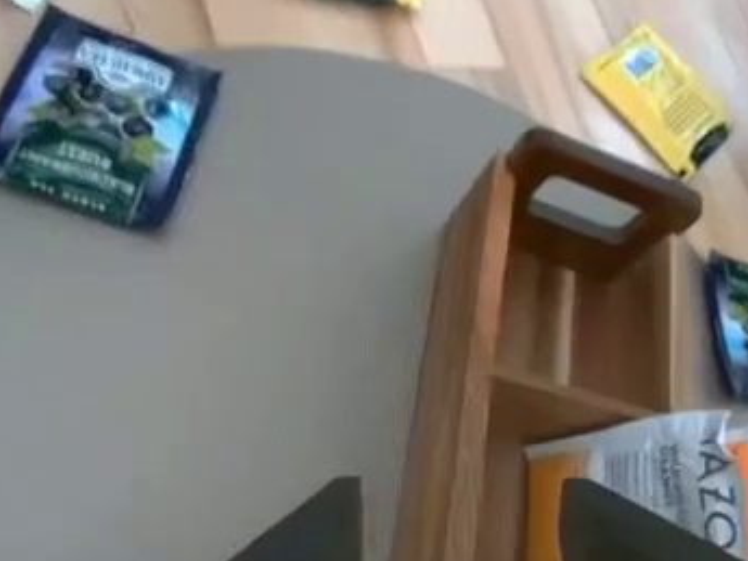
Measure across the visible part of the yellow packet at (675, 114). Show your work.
Real size ≈ 7.4 cm
Edges: (611, 47), (712, 152)
Size in pixels = √((712 - 611)² + (152 - 47)²) = 146 px
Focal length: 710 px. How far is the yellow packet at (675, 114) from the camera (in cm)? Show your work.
Distance = focal length · real size / size in pixels = 710 · 7.4 / 146 = 36.0 cm
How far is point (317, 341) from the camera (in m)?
0.249
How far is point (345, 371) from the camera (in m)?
0.248
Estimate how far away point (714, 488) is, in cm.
18.7
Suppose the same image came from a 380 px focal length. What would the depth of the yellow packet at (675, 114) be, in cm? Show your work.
Distance = focal length · real size / size in pixels = 380 · 7.4 / 146 = 19.3 cm
